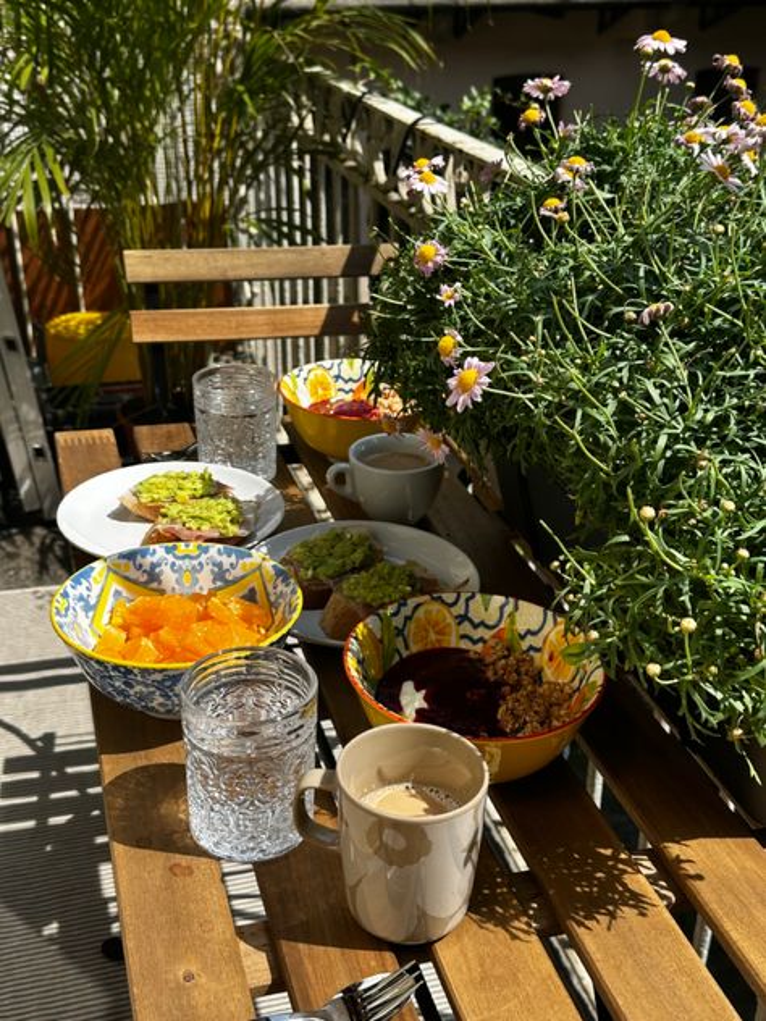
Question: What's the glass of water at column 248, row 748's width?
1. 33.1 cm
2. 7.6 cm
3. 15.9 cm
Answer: 2. 7.6 cm

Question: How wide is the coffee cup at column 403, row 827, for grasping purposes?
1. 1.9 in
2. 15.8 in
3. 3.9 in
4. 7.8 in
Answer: 3. 3.9 in

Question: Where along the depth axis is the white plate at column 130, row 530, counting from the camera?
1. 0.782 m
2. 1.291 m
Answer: 2. 1.291 m

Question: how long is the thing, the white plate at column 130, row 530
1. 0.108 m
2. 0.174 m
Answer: 2. 0.174 m

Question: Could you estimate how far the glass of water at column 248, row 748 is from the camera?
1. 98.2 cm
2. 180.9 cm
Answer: 1. 98.2 cm

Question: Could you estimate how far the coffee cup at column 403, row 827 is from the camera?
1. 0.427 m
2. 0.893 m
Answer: 2. 0.893 m

